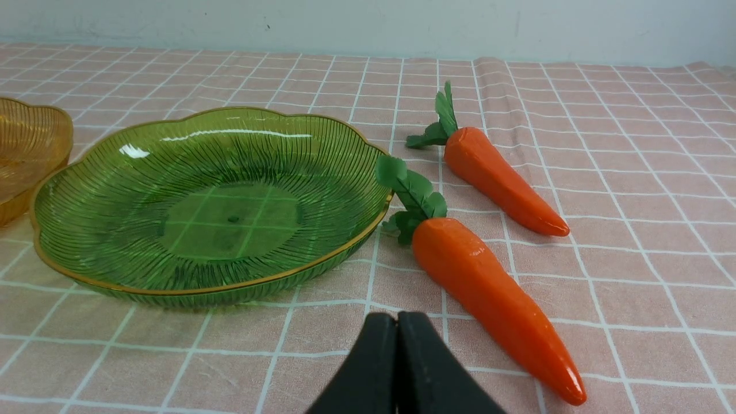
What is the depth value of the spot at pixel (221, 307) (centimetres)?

33.0 centimetres.

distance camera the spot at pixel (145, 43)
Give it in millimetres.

750 millimetres.

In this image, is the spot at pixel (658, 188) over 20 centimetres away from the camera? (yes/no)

Yes.

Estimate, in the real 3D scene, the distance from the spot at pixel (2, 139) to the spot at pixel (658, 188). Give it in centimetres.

58.1 centimetres.

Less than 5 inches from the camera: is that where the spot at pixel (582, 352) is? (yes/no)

No.

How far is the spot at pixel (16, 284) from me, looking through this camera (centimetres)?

34.3 centimetres.

